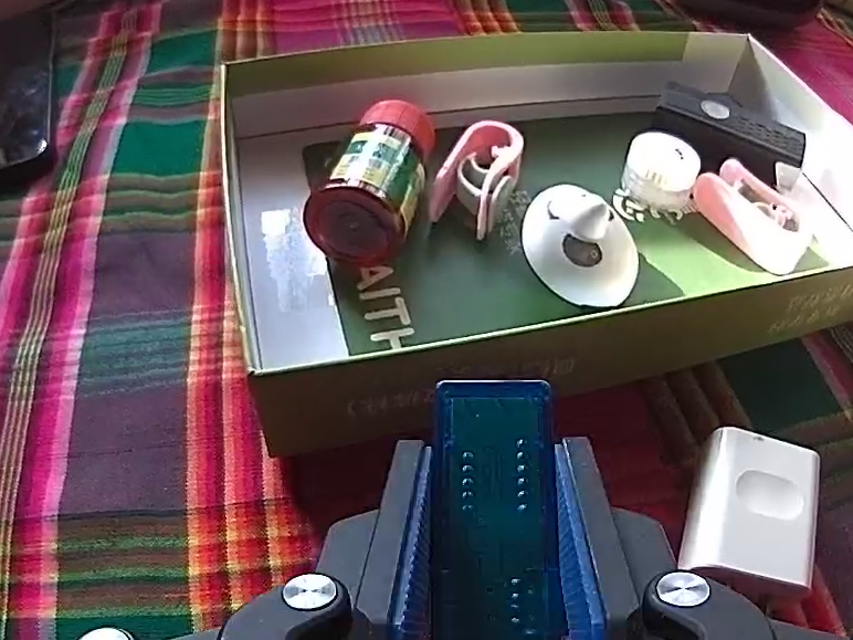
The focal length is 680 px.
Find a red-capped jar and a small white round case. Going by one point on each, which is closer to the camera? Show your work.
Red-capped jar: pixel (374, 191), depth ≈ 19.0 cm
Small white round case: pixel (661, 166), depth ≈ 23.6 cm
Depths: 19.0 < 23.6
Closer: red-capped jar
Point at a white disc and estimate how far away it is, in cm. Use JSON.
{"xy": [583, 252], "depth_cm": 19.9}
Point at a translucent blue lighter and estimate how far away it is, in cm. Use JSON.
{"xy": [495, 517], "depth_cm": 11.4}
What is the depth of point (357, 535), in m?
0.094
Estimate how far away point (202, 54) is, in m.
0.293
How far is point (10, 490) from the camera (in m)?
0.145
